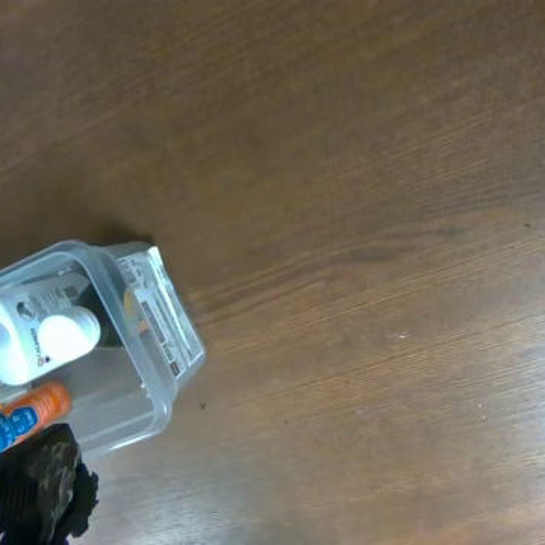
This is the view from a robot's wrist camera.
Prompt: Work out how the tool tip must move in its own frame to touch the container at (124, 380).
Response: 16.4 centimetres to the left, then 19.0 centimetres down, then 27.1 centimetres forward

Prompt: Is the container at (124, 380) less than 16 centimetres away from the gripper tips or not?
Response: no

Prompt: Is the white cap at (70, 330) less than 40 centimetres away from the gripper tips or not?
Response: yes

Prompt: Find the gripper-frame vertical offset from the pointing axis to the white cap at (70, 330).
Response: 7.9 centimetres down

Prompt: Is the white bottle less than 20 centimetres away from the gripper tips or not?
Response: no

